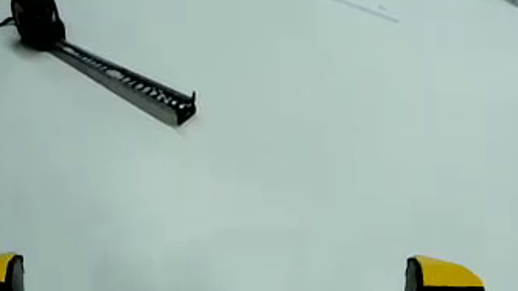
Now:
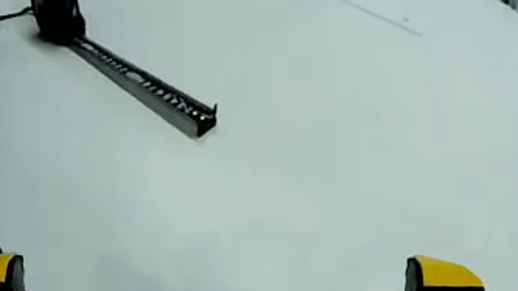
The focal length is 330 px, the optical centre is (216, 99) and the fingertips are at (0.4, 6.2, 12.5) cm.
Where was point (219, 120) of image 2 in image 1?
[199, 109]
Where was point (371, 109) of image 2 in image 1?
[352, 94]
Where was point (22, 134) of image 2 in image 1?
[7, 136]
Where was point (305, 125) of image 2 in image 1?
[286, 111]
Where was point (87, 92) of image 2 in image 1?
[69, 92]
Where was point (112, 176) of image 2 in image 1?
[97, 170]
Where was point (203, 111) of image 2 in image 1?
[181, 100]
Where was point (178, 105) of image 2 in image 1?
[157, 96]
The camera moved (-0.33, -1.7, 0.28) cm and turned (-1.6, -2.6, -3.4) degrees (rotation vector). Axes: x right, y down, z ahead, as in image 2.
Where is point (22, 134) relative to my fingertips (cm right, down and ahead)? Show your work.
In image 1: (7, 136)
Lens distortion: significant, but it mostly cancels in the depth
Corrected for the turn = (7, 136) rotated by (1.6, 2.6, 3.4) degrees = (26, 114)
Parallax in y = 114 - 134 = -20 px
Pixels from centre = 114 - 99 = 15 px
Depth = (focal length * move down - pixels from centre * move ahead) / parallax = (330 * (-1.7) - 15 * 0.28) / (-20) = (-561 - 4.2) / (-20) = -565.2 / (-20) = 28.3 cm
Right of the camera: about -19.1 cm
Down from the camera: about 3.5 cm
From the fingertips = (right, down, depth) - fingertips = (-19.1, 3.5, 28.3) - (0.4, 6.2, 12.5) = (-19.5, -2.7, 15.8) cm
Between the fingers? no
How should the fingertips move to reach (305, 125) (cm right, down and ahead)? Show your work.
In image 1: (286, 111)
Lens distortion: small
Corrected for the turn = (286, 111) rotated by (1.6, 2.6, 3.4) degrees = (301, 106)
Parallax in y = 106 - 125 = -19 px
Pixels from centre = 106 - 99 = 7 px
Depth = (focal length * move down - pixels from centre * move ahead) / parallax = (330 * (-1.7) - 7 * 0.28) / (-19) = (-561 - 1.96) / (-19) = -562.96 / (-19) = 29.6 cm
Right of the camera: about 8.2 cm
Down from the camera: about 2.4 cm
From the fingertips = (right, down, depth) - fingertips = (8.2, 2.4, 29.6) - (0.4, 6.2, 12.5) = (7.8, -3.8, 17.1) cm
Between the fingers? no
